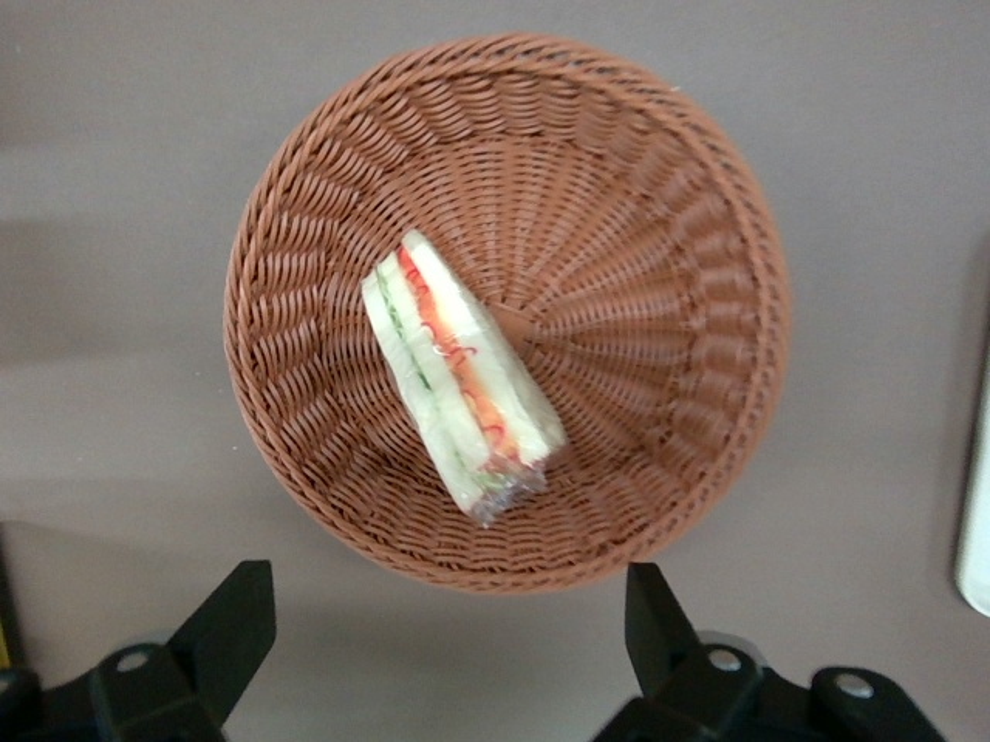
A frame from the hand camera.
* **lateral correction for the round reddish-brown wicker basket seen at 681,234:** right: 11.4 centimeters
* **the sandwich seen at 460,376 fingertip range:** 12.2 centimeters
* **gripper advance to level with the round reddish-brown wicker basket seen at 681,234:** 18.5 centimeters
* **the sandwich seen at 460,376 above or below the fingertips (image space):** above
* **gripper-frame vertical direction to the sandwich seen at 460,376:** up
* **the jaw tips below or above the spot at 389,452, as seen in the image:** below
